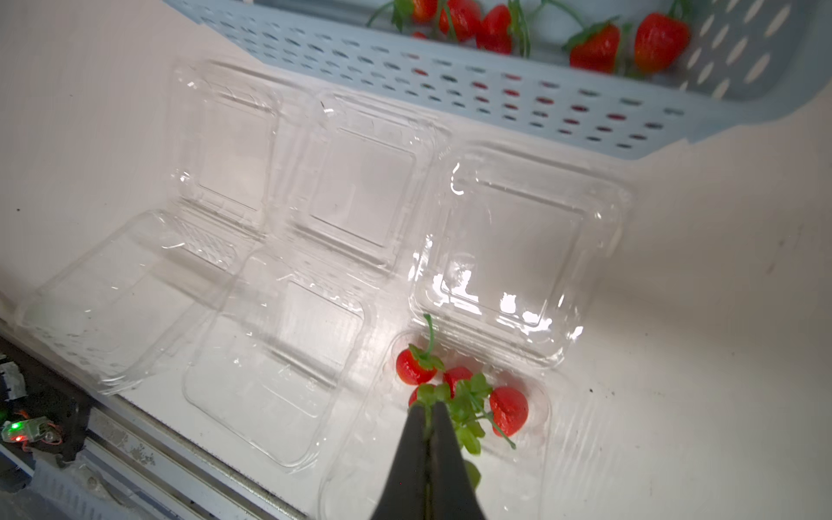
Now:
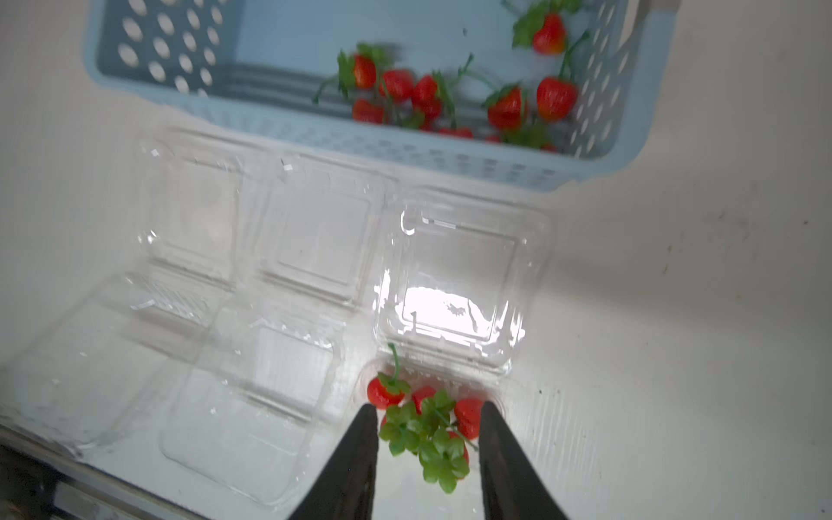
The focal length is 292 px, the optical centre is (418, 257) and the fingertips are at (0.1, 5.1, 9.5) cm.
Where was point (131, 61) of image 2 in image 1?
out of view
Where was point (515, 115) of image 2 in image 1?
[607, 59]
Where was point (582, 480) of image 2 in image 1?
[628, 493]
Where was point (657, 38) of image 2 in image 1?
out of view
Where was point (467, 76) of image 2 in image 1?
[551, 5]
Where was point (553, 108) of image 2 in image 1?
[654, 55]
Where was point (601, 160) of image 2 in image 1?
[752, 103]
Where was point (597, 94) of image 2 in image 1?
[734, 28]
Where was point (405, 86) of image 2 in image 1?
[472, 18]
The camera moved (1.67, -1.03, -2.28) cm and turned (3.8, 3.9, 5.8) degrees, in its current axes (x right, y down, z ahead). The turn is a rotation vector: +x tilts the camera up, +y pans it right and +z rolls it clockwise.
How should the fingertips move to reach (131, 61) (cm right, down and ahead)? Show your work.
In image 1: out of view, so can't triangulate
Depth by eye: about 18.2 cm
Right of the camera: about -18.0 cm
Down from the camera: about -11.4 cm
From the fingertips = (right, down, depth) - fingertips = (-18.0, -11.4, 18.2) - (0.1, 5.1, 9.5) = (-18.1, -16.5, 8.7) cm
Between the fingers? no
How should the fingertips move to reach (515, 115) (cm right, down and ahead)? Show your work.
In image 1: (607, 59)
Lens distortion: small
Corrected for the turn = (607, 59) rotated by (-3.8, -3.9, -5.8) degrees = (555, 77)
Disparity in x = 555 - 515 = 40 px
Pixels from centre = 555 - 418 = 137 px
Depth = (focal length * move right - pixels from centre * move ahead) / disparity = (292 * 1.67 - 137 * (-2.28)) / 40 = (487.64 - (-312.36)) / 40 = 800 / 40 = 20.0 cm
Right of the camera: about 6.7 cm
Down from the camera: about -9.0 cm
From the fingertips = (right, down, depth) - fingertips = (6.7, -9.0, 20.0) - (0.1, 5.1, 9.5) = (6.6, -14.1, 10.5) cm
Between the fingers? no
